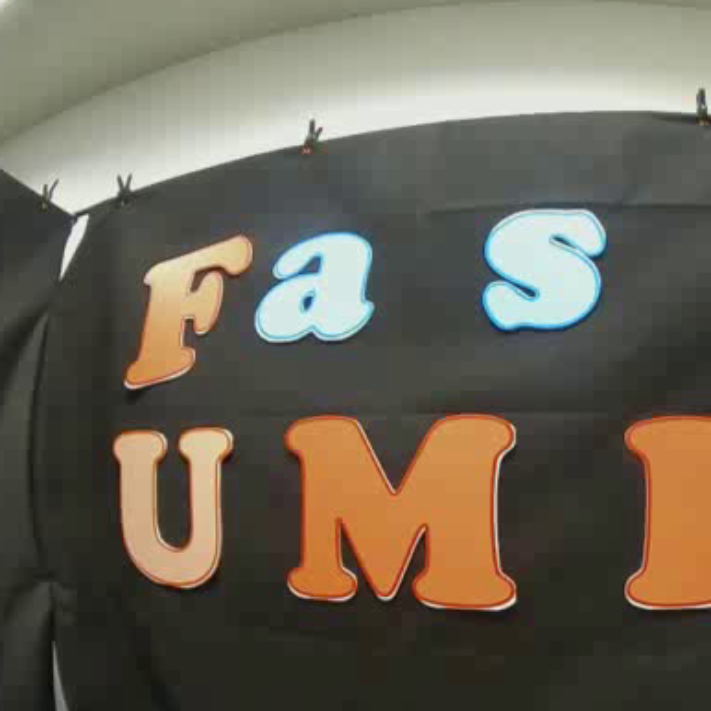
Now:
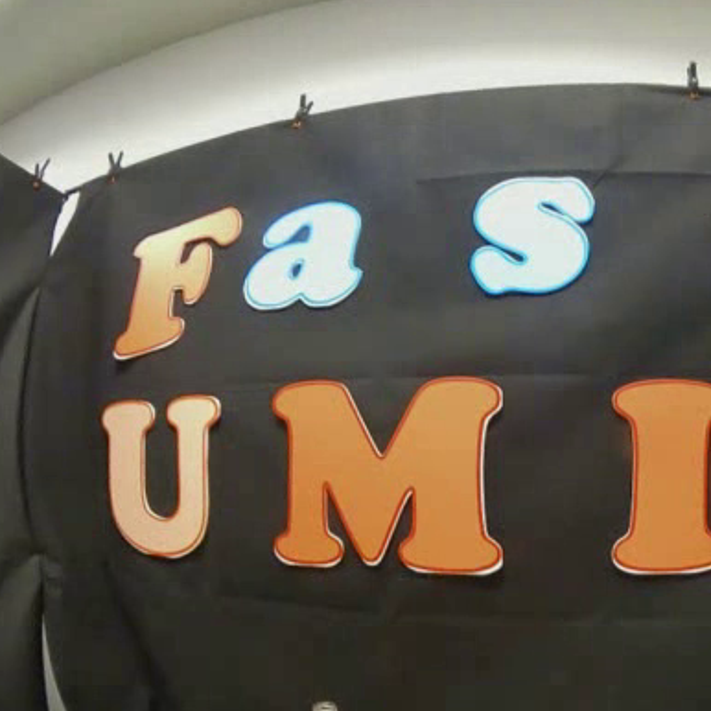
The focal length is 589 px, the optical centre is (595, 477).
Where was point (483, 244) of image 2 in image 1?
[495, 278]
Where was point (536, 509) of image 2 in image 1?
[550, 545]
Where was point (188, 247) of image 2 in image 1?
[199, 276]
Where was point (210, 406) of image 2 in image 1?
[223, 438]
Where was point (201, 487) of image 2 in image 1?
[214, 519]
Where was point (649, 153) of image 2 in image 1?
[660, 184]
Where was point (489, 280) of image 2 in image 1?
[501, 316]
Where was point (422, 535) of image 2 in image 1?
[436, 570]
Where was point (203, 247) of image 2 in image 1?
[214, 276]
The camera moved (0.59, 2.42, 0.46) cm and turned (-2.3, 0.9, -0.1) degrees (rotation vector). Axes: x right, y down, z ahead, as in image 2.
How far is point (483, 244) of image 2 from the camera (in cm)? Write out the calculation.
Match in image 1: (495, 278)
Lens distortion: too large to triangulate
Depth ≈ 82.2 cm
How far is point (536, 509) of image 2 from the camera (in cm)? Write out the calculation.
Match in image 1: (550, 545)
Lens distortion: too large to triangulate
Depth ≈ 80.2 cm
